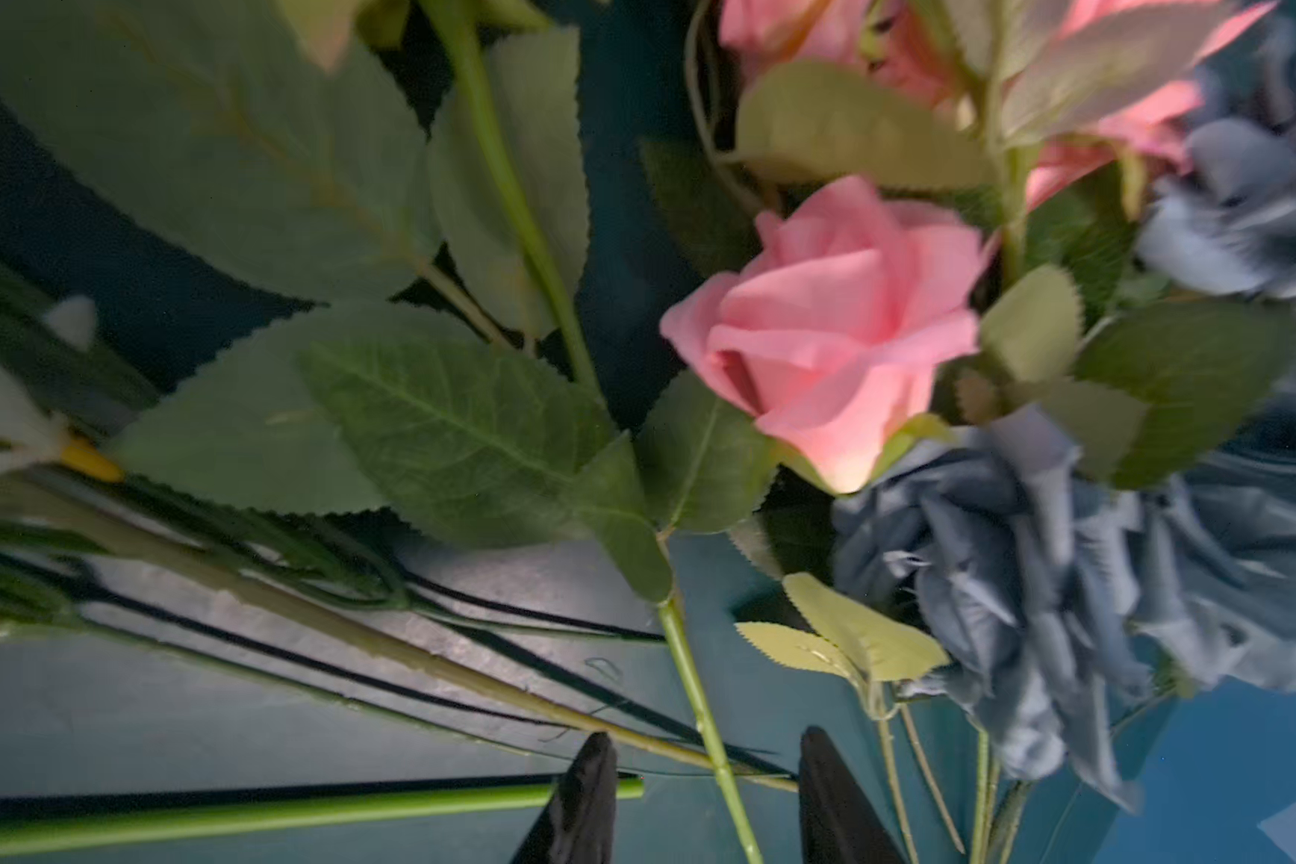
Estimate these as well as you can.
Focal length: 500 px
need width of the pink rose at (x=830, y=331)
5.0cm
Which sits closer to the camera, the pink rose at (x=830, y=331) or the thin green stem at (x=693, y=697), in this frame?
the pink rose
